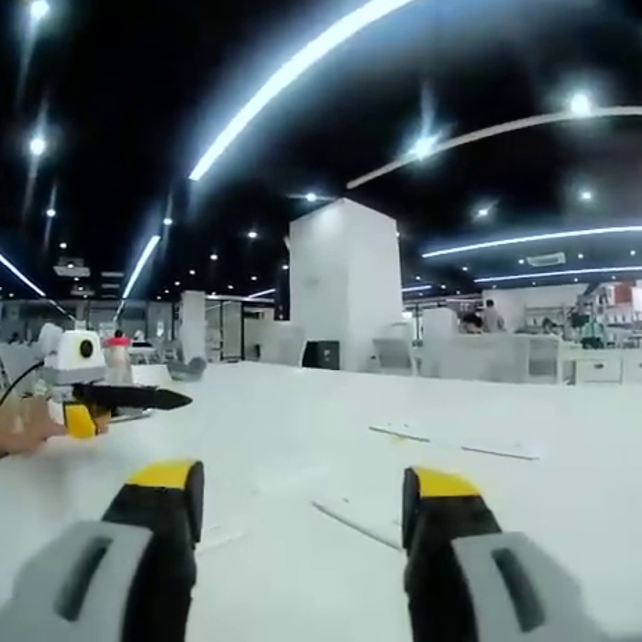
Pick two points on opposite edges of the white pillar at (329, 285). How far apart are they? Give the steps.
Actual span ≈ 140.4 cm
Opposite edges: (290, 285), (400, 285)
Apparent span = 400 − 290 = 110 px
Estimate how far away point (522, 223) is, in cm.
328.3
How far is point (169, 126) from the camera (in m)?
1.92
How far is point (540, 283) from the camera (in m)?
3.86
